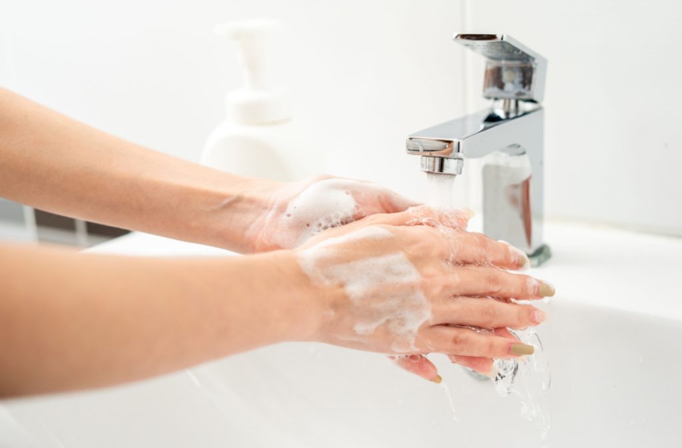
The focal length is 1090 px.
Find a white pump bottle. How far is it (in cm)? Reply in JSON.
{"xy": [258, 116], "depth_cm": 87.6}
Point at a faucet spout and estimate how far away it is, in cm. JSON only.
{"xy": [500, 143], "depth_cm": 73.5}
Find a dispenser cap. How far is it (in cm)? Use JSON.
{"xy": [255, 75], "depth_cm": 87.5}
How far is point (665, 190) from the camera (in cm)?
81.7
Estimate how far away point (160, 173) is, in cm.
79.1
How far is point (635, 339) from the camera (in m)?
0.744
